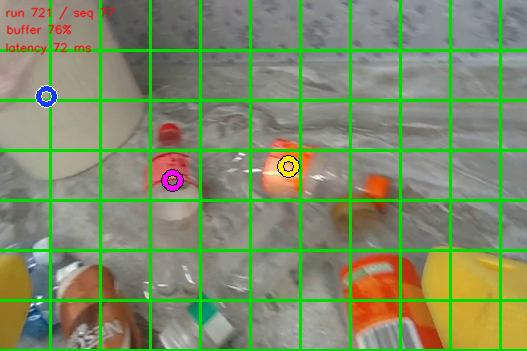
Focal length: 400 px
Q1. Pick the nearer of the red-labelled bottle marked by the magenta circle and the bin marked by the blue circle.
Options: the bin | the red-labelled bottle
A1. the red-labelled bottle

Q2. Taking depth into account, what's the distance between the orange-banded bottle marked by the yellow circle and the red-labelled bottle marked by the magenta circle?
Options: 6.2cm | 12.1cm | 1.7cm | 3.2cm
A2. 12.1cm

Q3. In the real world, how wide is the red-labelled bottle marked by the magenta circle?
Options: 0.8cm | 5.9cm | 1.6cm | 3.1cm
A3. 5.9cm

